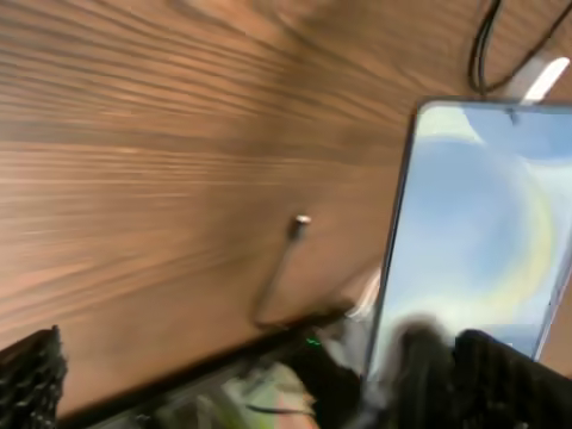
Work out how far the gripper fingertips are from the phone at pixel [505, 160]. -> 13.6 cm.
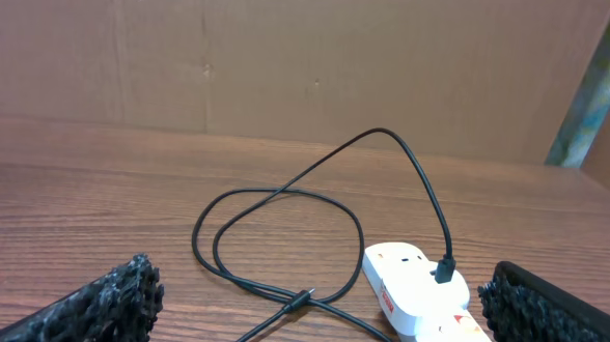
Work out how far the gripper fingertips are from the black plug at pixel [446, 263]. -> 20.2 cm.
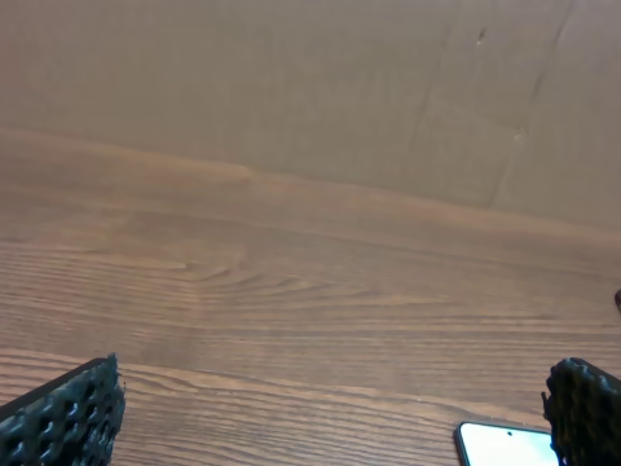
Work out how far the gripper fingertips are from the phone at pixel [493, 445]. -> 23.7 cm.
